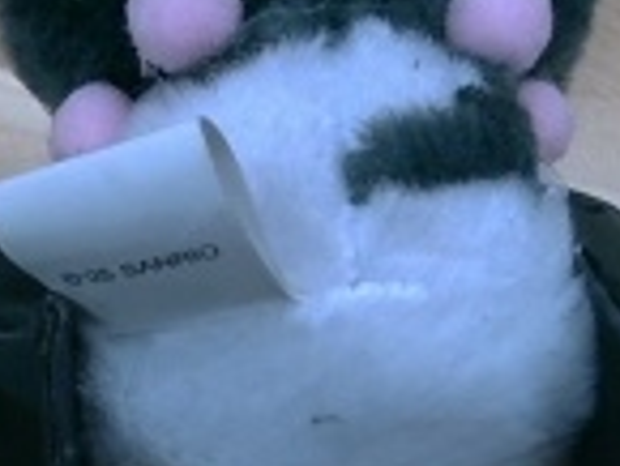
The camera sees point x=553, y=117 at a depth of 8.3 centimeters.
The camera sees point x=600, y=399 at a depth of 8.1 centimeters.
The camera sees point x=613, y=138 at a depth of 21.2 centimeters.
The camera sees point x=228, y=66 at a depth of 7.2 centimeters.
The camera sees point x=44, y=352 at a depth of 7.5 centimeters.
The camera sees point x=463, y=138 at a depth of 7.1 centimeters.
